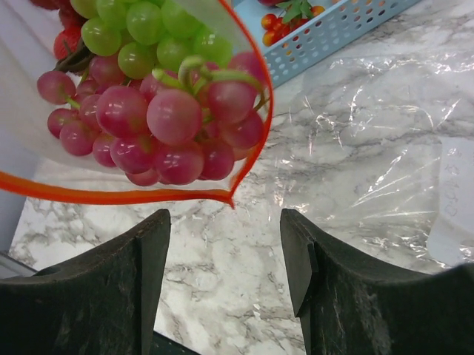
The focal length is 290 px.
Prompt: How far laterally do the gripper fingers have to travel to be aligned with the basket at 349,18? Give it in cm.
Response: 14.5 cm to the right, more or less.

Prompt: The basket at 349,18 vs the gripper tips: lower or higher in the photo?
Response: In the photo, the basket at 349,18 appears higher than the gripper tips.

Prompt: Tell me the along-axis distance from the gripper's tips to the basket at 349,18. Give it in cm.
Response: 28.4 cm or so.

